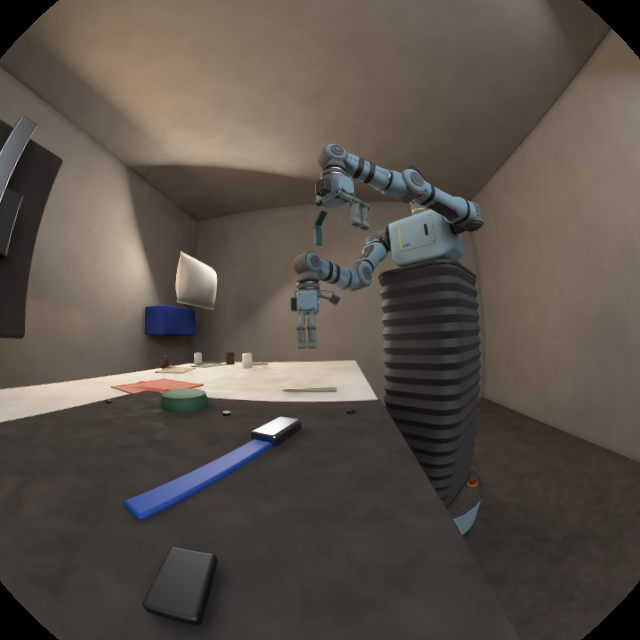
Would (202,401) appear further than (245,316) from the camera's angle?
No

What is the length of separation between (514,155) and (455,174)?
2.430 feet

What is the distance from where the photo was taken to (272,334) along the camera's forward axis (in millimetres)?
2920

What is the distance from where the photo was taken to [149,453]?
0.23 metres

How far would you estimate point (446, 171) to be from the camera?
212.1 centimetres

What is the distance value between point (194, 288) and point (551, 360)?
3.23 metres

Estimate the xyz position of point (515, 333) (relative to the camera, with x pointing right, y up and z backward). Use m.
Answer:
(2.045, -0.141, -2.043)

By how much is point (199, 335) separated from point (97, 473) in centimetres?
315.4

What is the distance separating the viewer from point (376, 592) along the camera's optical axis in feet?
0.24

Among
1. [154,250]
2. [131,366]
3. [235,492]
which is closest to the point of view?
[235,492]

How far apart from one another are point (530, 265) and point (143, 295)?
12.639ft

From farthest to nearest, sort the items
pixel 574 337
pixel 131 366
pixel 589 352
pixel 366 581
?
1. pixel 131 366
2. pixel 574 337
3. pixel 589 352
4. pixel 366 581

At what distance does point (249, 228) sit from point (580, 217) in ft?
11.61

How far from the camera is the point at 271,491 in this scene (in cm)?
18.9

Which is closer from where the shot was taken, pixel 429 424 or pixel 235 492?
pixel 235 492

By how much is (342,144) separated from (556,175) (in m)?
1.92

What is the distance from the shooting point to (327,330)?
9.410ft

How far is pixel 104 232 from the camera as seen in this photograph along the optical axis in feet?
4.98

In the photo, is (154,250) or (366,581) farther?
(154,250)

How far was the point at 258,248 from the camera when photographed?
300.7 centimetres

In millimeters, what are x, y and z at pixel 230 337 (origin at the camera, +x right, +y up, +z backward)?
(-1116, -218, -2963)

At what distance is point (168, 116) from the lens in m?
1.21

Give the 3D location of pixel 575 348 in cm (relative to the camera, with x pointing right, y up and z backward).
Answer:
(197.8, -22.1, -118.8)
